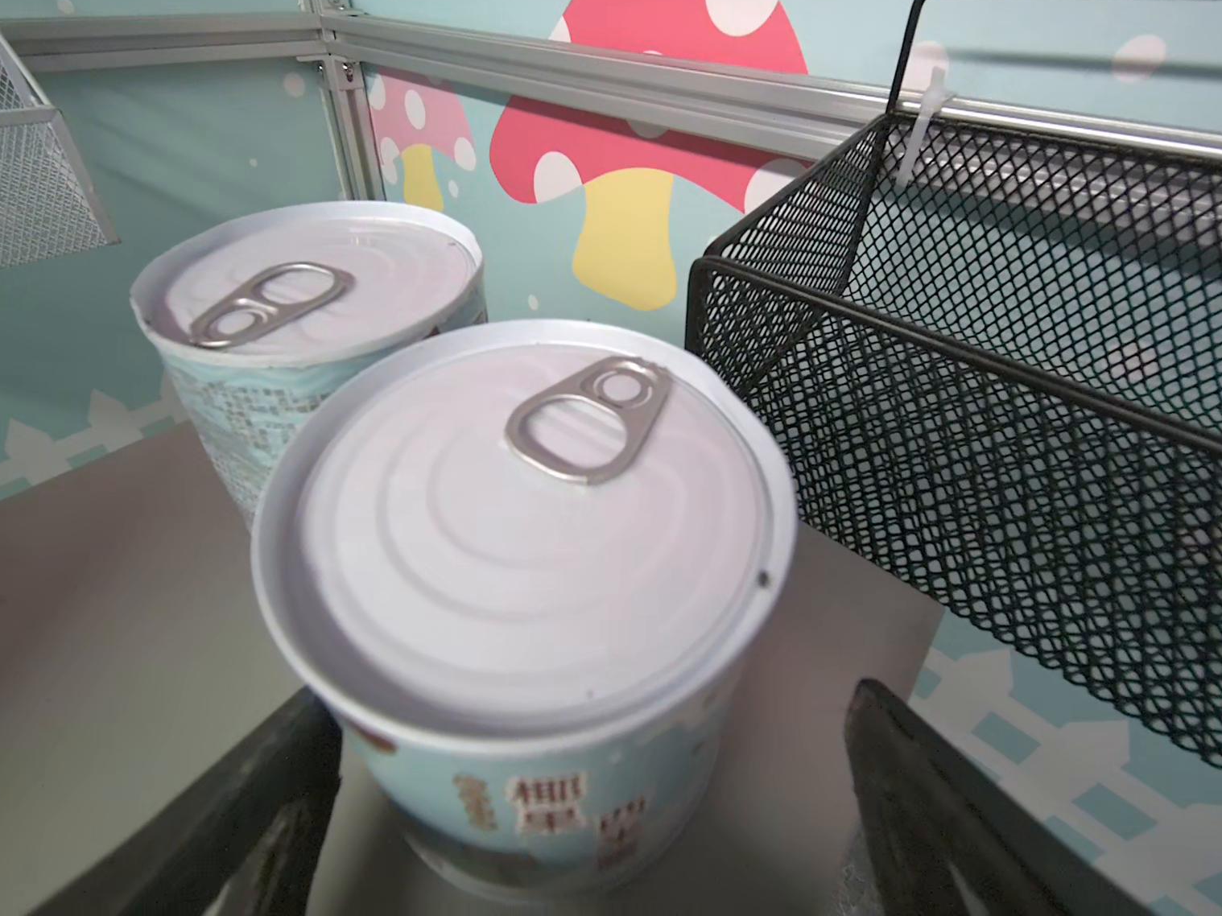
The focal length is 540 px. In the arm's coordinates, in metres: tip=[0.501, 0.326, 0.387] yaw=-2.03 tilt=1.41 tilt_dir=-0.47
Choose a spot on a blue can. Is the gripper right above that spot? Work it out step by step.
Blue can: pixel (526, 584)
Where the gripper would land: (586, 720)
Error right in the picture ≈ -0.009 m
Error up in the picture ≈ -0.004 m
Picture right, in the arm's axes = (cos(yaw), sin(yaw)) = (cos(-2.03), sin(-2.03)) = (-0.443, -0.896)
Picture up, in the arm's axes = (-sin(yaw), cos(yaw)) = (0.896, -0.443)
Move = error right · picture right + error up · picture up = -0.009 · (-0.443, -0.896) + (-0.004) · (0.896, -0.443) = (0.000, 0.010) m
Goal = tip + move = (0.501, 0.326) + (0.000, 0.010) = (0.501, 0.336) m
Distance to move = √(0.000² + 0.010²) = 0.010 m
Lined up (within 0.02 m)? 0.010 < 0.02, so yes
